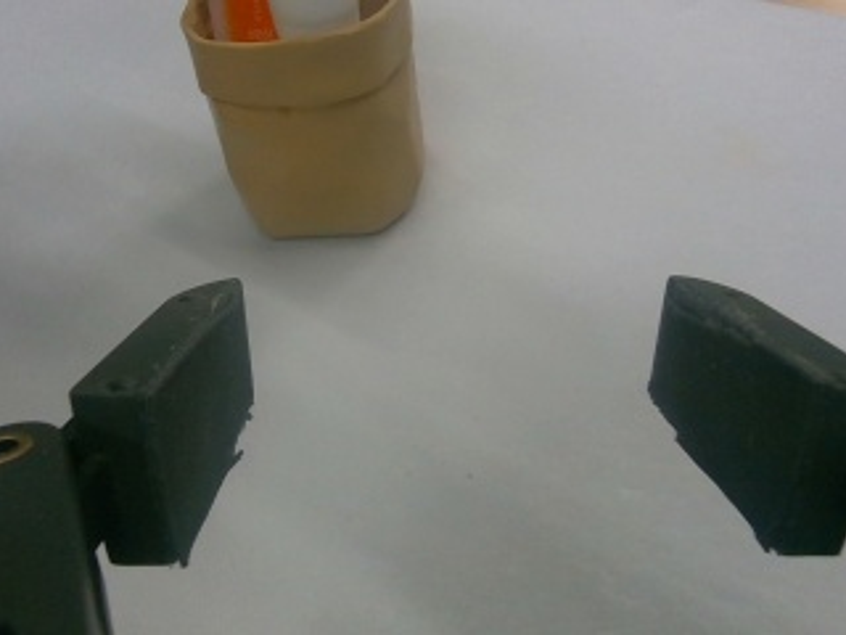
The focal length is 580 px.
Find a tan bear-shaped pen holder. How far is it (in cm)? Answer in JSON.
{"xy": [313, 96], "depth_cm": 16.1}
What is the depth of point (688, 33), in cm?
28.6
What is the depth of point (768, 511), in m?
0.076
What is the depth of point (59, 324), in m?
0.195
